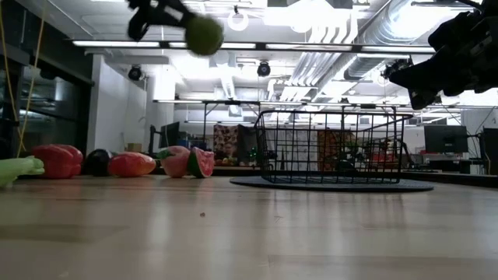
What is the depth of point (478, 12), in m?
0.36
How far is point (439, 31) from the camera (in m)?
0.41
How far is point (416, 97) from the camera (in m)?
0.47
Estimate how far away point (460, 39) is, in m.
0.38
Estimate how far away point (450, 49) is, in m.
0.40
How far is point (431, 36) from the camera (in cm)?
42.4
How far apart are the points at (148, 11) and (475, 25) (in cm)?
50.5
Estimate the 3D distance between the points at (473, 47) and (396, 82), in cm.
9.7
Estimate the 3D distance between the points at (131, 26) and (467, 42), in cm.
56.0
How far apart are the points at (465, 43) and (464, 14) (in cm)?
4.2
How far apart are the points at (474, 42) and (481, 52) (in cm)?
5.8
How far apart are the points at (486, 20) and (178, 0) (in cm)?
45.5
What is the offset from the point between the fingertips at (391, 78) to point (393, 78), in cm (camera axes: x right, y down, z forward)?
0.0, 0.2, -0.5
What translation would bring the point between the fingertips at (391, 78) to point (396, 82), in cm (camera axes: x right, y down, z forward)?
0.6, 0.7, -0.3
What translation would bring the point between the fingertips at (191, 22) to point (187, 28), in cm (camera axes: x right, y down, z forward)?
-1.0, 1.0, 0.4
